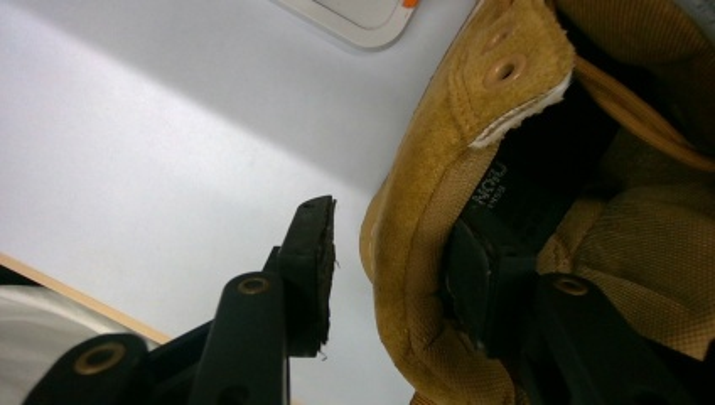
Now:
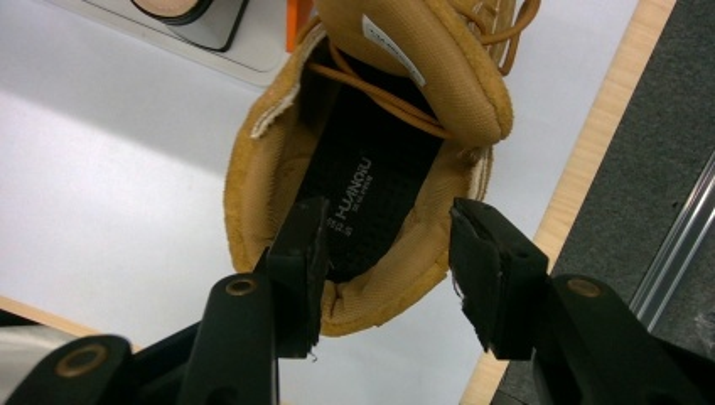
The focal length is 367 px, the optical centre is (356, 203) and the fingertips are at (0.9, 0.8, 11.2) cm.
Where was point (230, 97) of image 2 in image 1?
[317, 55]
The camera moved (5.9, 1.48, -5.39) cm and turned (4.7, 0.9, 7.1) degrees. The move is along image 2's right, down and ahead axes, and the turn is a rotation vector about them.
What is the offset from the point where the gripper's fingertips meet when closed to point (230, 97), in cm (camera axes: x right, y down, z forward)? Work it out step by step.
In image 1: (317, 55)
Lens distortion: small
Corrected for the turn = (317, 55) rotated by (-4.7, -0.9, -7.1) degrees = (297, 95)
Parallax in x = 297 - 230 = 67 px
Pixels from centre = 297 - 356 = -59 px
Depth = (focal length · move right - pixels from centre · move ahead) / parallax = (367 · 5.9 - (-59) · (-5.39)) / 67 = (2165.3 - 318.01) / 67 = 1847.29 / 67 = 27.6 cm
Right of the camera = (x - centre x) · depth / focal length = (230 - 356) · 27.6 / 367 = -9.5 cm
Down from the camera = (y - centre y) · depth / focal length = (97 - 203) · 27.6 / 367 = -8.0 cm
From the fingertips = (right, down, depth) - fingertips = (-9.5, -8.0, 27.6) - (0.9, 0.8, 11.2) = (-10.4, -8.8, 16.4) cm
Would closing now pinch that exact spot? no
